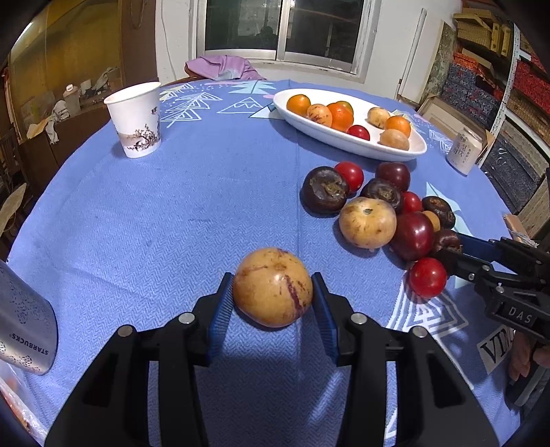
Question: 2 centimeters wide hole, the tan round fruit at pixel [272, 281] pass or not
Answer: No.

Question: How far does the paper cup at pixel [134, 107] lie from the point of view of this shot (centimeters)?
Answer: Its depth is about 16.6 centimeters.

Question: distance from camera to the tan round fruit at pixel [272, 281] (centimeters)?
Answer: 9.8 centimeters, roughly.

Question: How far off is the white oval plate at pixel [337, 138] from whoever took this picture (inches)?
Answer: Roughly 8.4 inches.

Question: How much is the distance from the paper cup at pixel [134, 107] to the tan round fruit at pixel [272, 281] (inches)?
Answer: I'd say 8.9 inches.

